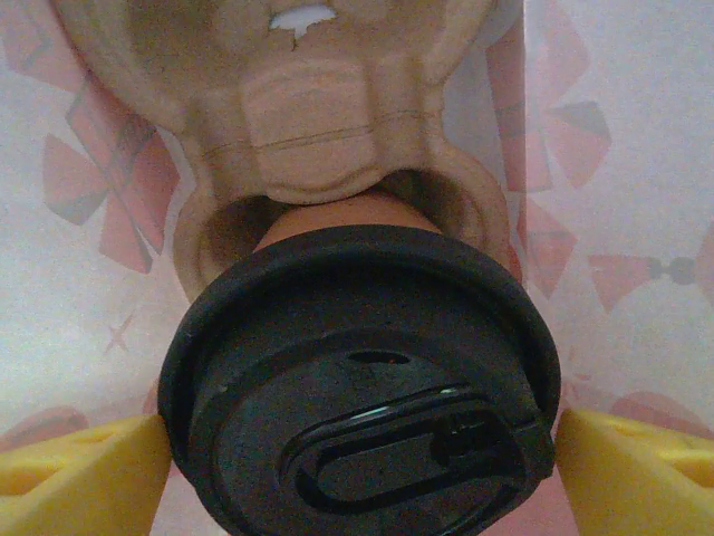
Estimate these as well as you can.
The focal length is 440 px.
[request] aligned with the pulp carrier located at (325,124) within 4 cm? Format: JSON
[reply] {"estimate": false}
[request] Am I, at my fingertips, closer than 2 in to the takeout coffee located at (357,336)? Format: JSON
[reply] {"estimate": true}
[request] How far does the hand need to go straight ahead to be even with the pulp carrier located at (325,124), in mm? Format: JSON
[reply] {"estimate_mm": 41}
